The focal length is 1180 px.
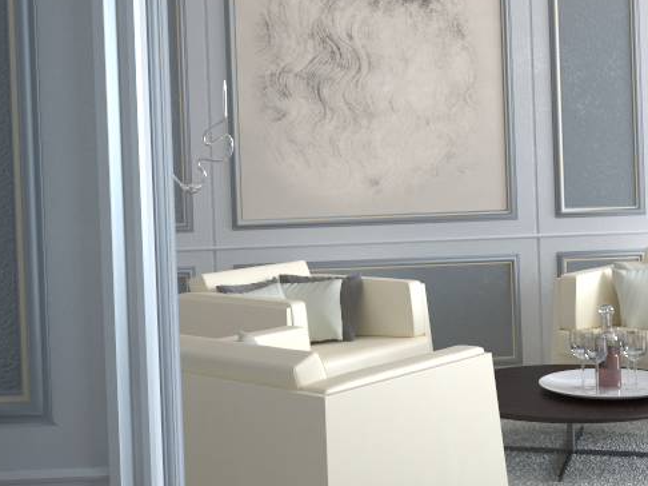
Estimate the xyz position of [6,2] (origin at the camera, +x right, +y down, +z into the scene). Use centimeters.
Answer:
(-45, -34, 167)

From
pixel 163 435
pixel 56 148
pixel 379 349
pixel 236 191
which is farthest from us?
pixel 236 191

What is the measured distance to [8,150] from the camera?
5.51ft

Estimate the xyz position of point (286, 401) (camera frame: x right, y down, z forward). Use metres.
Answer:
(-0.09, 0.37, 2.83)

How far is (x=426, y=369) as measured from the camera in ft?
9.93

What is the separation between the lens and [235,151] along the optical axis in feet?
17.4

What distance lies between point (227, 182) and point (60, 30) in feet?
12.0

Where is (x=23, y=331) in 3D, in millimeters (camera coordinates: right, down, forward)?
(-427, 125, 1697)

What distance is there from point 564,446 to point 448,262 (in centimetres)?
131

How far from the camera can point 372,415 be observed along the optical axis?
2.86 m

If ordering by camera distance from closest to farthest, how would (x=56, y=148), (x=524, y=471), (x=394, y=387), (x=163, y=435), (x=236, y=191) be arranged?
(x=56, y=148) < (x=163, y=435) < (x=394, y=387) < (x=524, y=471) < (x=236, y=191)

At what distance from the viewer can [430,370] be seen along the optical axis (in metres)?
3.02

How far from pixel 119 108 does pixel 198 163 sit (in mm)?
3123

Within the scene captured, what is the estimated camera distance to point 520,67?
209 inches

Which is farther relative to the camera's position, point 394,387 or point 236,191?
point 236,191

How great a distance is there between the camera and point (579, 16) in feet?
17.4

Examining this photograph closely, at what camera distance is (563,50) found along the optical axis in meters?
5.32

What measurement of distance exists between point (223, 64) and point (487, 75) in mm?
1196

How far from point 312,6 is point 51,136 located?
3719 mm

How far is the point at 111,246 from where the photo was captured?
1.69 m

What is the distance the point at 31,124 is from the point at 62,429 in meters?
0.44

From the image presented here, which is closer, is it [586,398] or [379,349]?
[586,398]

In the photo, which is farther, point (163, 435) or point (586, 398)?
point (586, 398)
